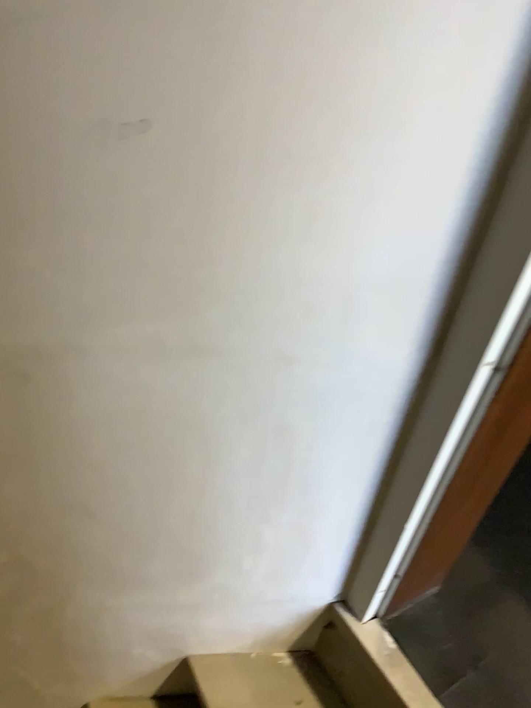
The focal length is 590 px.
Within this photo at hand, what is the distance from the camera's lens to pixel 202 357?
1.84 feet

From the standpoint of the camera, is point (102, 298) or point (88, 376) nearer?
point (102, 298)

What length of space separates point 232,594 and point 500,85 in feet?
2.45

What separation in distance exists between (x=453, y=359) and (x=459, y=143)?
0.22 meters

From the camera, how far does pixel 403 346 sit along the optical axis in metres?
0.56

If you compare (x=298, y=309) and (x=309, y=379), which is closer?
(x=298, y=309)

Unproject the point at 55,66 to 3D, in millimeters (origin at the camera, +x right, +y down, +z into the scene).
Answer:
(-136, -183, 385)

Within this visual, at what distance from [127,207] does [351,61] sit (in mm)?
193

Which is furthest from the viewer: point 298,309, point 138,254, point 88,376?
point 88,376

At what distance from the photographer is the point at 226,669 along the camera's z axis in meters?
0.98

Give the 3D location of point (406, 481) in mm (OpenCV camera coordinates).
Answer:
(163, 154, 675)

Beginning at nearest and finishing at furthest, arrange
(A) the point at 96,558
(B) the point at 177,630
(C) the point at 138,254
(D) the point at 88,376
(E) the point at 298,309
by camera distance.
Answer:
(C) the point at 138,254
(E) the point at 298,309
(D) the point at 88,376
(A) the point at 96,558
(B) the point at 177,630

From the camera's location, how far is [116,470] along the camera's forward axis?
2.16 ft

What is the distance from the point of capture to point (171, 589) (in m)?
0.85

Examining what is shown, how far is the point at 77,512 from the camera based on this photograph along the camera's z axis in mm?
701

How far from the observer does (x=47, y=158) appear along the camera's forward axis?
424 millimetres

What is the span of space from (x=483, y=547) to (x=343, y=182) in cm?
78

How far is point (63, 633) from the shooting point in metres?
0.91

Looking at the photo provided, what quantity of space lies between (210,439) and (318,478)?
0.14 m

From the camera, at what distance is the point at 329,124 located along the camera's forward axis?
1.37ft

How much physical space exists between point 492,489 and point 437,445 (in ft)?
0.46

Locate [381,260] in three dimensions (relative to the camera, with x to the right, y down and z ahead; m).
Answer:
(0.10, -0.07, 0.50)
